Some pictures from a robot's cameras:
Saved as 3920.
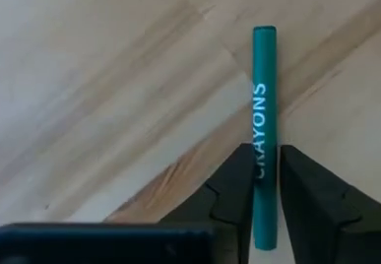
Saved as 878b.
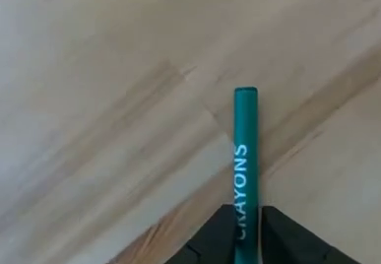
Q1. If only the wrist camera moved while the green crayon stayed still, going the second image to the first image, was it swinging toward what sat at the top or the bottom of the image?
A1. the bottom

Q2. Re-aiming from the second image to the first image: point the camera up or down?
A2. down

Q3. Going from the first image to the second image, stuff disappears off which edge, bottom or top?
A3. bottom

